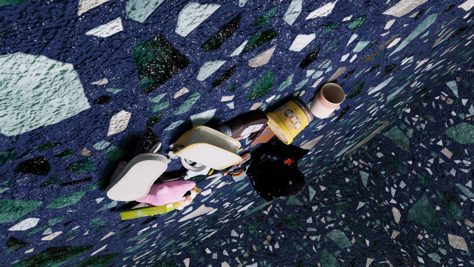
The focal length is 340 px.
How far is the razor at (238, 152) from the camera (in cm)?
122.4
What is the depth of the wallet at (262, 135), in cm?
119.7
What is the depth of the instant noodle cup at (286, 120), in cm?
107.2
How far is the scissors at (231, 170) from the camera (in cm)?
134.1
